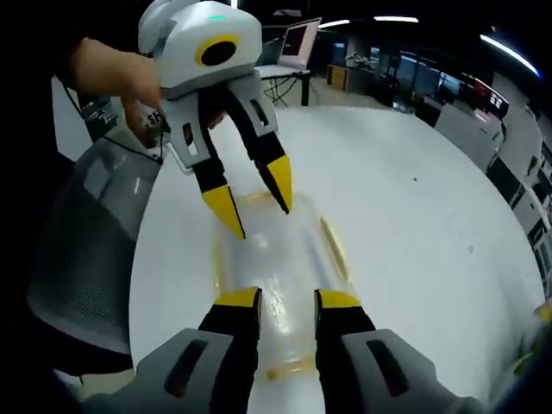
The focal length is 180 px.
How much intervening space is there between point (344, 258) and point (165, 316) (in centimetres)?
25.4

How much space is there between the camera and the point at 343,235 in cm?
25.3

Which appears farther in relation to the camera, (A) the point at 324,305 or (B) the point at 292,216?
(B) the point at 292,216

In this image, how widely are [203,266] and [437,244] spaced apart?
37.9 centimetres

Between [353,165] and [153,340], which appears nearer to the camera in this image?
[153,340]

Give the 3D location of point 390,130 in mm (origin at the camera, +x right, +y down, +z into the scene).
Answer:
(388, -286, 534)

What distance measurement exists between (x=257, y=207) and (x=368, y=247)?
7.15 inches

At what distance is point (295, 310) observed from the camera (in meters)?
0.187

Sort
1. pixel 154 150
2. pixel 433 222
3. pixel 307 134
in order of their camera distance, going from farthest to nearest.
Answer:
pixel 154 150 > pixel 307 134 > pixel 433 222

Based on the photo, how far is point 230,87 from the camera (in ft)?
0.405

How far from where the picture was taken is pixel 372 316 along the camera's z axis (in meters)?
0.174

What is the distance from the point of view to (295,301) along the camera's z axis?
194 millimetres

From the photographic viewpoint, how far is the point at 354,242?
24.5 cm

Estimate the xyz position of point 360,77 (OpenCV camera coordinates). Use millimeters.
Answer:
(2070, -3515, 3577)

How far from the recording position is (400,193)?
1.029 feet

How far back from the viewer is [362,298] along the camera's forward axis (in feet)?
0.627

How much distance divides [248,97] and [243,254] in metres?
0.188

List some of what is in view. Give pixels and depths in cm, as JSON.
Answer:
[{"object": "yellow side latch", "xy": [335, 246], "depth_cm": 24.2}, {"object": "container", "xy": [276, 285], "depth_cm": 20.9}]
